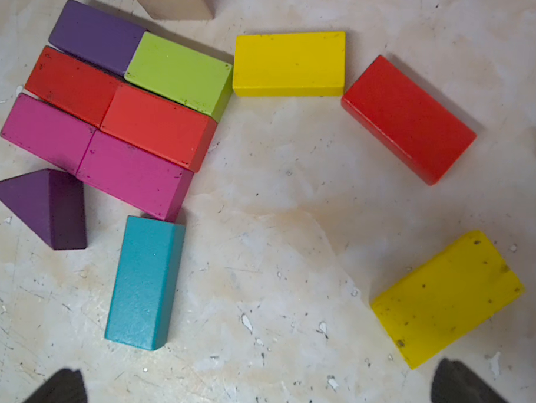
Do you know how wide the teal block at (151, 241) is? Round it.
3cm

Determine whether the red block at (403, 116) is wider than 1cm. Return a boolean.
True

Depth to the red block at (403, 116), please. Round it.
20cm

